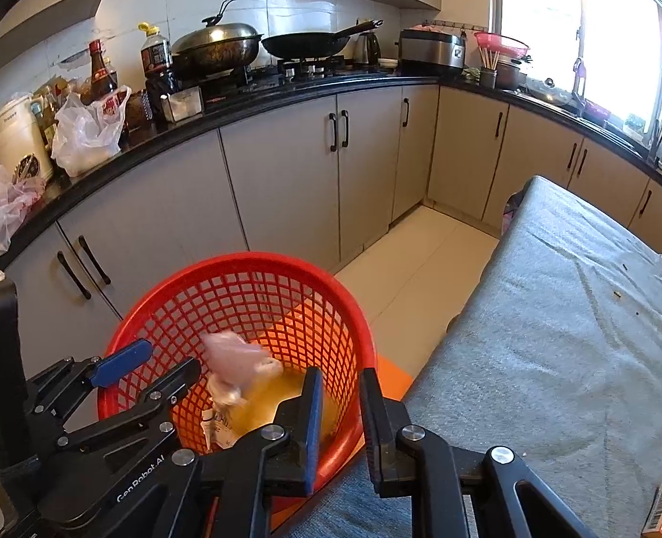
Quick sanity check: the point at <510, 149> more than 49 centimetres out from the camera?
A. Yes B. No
A

